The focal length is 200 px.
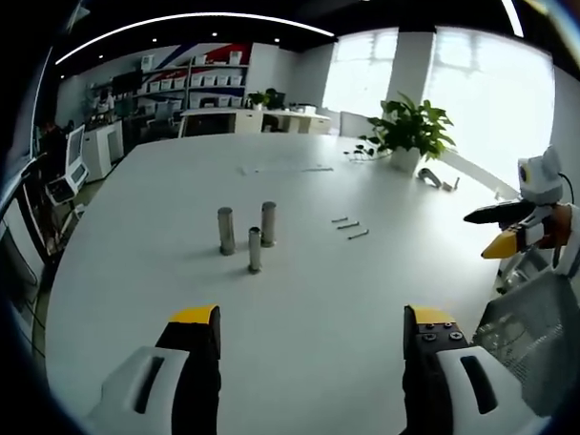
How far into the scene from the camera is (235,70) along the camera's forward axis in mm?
3938

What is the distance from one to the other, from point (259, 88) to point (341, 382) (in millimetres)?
5583

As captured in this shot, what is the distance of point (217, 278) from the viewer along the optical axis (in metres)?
0.23

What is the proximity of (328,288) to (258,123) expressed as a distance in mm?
2909

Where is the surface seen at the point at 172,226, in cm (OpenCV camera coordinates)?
(-20.1, 1.5, 30.0)

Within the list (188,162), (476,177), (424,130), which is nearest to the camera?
(188,162)

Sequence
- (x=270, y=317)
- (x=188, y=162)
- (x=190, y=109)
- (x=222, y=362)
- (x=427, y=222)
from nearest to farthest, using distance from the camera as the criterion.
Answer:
(x=222, y=362) → (x=270, y=317) → (x=427, y=222) → (x=188, y=162) → (x=190, y=109)

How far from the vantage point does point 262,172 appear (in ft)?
1.76

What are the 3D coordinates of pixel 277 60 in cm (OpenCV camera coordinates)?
(-44.9, -414.2, 414.6)

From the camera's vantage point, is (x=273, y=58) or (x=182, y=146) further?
(x=273, y=58)

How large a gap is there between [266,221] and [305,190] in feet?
0.72

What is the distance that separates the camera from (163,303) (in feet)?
0.61

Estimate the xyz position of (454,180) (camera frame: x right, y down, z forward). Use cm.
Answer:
(101.2, -23.6, 92.9)

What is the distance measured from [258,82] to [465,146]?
15.631 ft

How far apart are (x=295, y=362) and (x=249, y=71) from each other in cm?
551.6

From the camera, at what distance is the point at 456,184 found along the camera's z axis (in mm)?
748

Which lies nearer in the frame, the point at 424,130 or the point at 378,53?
the point at 424,130

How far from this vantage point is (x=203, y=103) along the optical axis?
4090 mm

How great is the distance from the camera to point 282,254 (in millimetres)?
283

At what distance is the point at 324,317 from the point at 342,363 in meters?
0.06

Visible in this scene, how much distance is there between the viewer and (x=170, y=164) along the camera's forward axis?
21.20 inches

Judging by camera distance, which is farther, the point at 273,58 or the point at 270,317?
the point at 273,58

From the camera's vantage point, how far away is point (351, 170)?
2.168 ft
